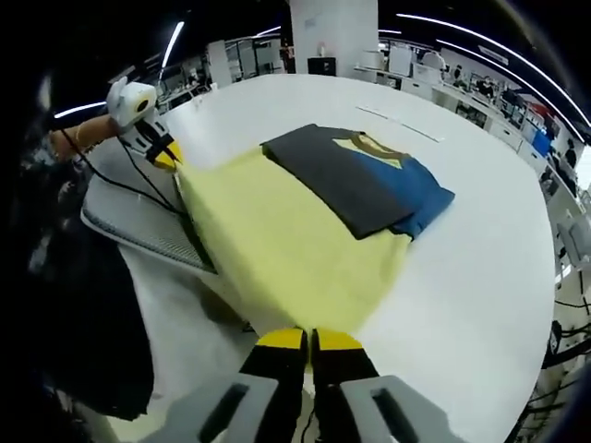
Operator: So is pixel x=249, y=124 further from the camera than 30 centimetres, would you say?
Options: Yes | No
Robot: Yes
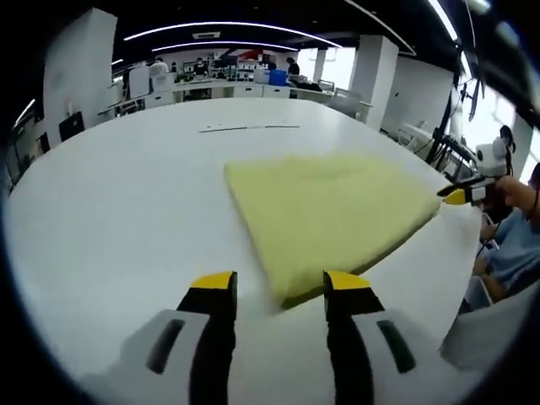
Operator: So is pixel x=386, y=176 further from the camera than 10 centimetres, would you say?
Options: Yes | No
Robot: Yes
